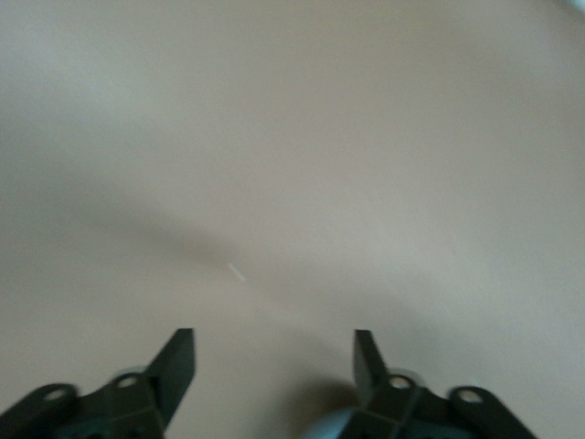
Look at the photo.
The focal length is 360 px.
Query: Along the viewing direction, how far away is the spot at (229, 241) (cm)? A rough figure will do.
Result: 27
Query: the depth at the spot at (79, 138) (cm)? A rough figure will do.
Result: 25
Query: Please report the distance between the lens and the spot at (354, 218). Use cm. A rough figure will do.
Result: 29
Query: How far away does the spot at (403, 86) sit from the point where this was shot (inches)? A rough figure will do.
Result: 11
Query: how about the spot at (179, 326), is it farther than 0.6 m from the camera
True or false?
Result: False.
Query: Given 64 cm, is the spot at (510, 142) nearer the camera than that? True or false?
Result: True.
